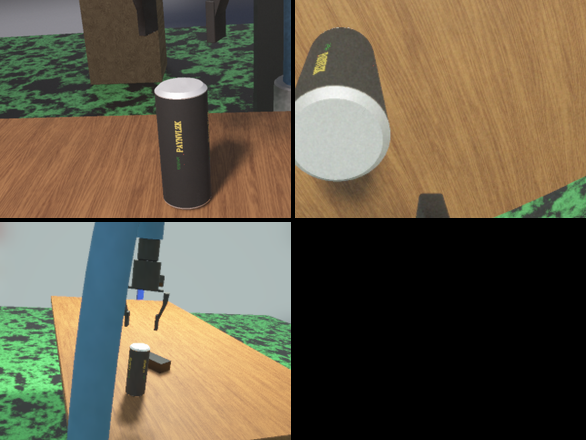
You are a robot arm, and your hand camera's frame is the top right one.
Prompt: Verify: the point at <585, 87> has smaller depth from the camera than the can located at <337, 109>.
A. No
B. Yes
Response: A. No

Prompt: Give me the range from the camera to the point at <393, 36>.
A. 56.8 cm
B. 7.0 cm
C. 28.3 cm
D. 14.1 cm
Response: C. 28.3 cm

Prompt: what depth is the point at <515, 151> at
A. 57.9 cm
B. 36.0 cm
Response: B. 36.0 cm

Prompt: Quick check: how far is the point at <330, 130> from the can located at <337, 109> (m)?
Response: 0.012 m

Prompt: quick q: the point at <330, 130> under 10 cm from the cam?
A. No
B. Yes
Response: A. No

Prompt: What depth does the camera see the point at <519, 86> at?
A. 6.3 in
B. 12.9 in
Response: B. 12.9 in

